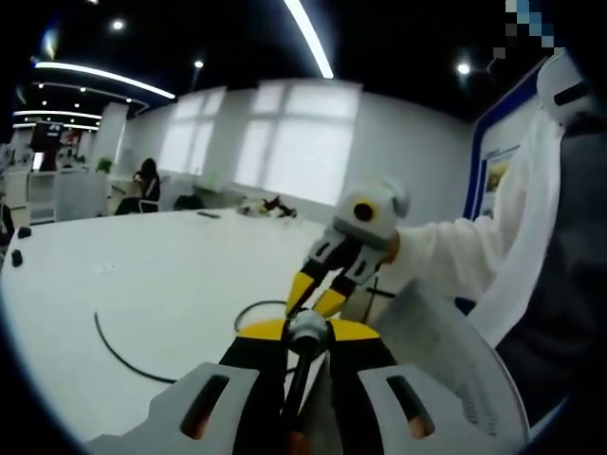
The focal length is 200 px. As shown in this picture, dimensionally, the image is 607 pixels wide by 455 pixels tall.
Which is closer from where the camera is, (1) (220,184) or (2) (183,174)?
(1) (220,184)

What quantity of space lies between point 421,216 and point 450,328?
2425 millimetres

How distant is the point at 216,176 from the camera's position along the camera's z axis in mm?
2868

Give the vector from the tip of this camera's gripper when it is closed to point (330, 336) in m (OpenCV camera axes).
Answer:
(0.009, -0.002, -0.020)

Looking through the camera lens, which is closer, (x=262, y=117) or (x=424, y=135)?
(x=424, y=135)

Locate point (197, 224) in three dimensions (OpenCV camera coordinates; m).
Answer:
(-0.623, -0.030, 1.033)

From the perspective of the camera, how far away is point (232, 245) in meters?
0.86

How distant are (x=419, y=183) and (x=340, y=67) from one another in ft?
6.45

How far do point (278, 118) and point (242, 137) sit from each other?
2.029 feet

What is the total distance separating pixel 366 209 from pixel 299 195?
240.9 centimetres

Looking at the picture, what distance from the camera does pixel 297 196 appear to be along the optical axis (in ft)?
8.51

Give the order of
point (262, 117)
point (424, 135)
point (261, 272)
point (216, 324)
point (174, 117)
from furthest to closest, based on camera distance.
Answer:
point (174, 117) → point (262, 117) → point (424, 135) → point (261, 272) → point (216, 324)

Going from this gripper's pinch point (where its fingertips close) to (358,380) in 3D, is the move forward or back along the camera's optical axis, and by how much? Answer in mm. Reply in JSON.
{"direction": "back", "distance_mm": 60}

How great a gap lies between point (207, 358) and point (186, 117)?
4.20 meters

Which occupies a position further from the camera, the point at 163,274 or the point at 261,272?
the point at 261,272

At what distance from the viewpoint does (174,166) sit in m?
3.09

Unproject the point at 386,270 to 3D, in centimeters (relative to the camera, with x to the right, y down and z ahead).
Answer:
(12.8, 6.6, 30.1)

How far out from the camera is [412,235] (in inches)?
11.34

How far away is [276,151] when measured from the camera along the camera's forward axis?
8.483 ft

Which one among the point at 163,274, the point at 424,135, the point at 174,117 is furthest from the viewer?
the point at 174,117

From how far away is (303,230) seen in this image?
1561mm

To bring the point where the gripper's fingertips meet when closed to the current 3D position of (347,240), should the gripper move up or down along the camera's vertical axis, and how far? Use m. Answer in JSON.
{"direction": "up", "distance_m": 0.045}

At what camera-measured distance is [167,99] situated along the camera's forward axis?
2916 millimetres

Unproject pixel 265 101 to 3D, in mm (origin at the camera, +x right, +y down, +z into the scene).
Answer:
(-625, -1920, 2543)

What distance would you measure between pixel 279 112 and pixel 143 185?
7.066 feet

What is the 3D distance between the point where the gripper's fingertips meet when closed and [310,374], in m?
0.28

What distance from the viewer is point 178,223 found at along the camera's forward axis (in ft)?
3.14
